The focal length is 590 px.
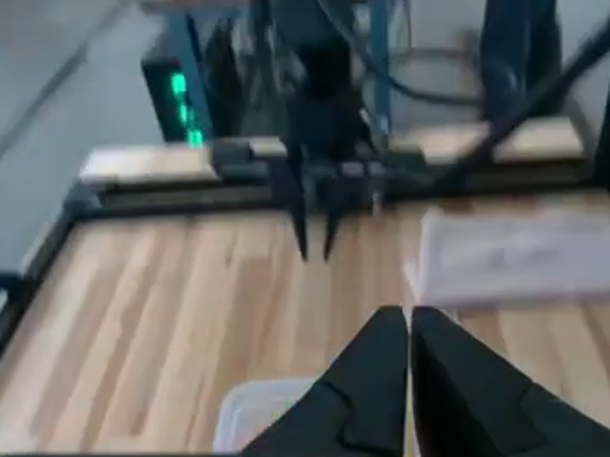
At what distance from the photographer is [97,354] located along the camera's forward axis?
0.657m

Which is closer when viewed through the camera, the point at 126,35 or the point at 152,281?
the point at 152,281

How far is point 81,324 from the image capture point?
0.692 metres

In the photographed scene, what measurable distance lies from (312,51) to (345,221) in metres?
0.361

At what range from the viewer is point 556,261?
64.9 cm

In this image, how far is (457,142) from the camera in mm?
811

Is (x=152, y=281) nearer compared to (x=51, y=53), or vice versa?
(x=152, y=281)

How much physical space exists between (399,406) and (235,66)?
183.4 centimetres

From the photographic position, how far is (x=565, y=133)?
83.3 cm

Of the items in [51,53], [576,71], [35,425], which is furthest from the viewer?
[51,53]

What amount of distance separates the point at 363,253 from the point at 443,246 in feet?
0.320

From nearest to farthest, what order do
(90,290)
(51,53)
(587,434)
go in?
(587,434) → (90,290) → (51,53)

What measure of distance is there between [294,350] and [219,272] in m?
0.162

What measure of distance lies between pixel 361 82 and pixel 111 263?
448mm

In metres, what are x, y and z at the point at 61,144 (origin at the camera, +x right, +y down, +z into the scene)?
(-1.053, -0.365, 2.680)

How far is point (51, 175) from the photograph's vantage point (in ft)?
8.211

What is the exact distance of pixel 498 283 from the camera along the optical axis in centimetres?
64.1

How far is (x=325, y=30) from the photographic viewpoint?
1.413 ft

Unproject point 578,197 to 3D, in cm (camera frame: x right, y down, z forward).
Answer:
(36.0, -4.1, 74.4)

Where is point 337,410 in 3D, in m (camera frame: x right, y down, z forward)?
(0.004, 0.021, 0.066)

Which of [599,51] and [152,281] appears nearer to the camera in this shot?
[599,51]

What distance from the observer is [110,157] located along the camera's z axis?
3.111 feet

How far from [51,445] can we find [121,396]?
0.240ft
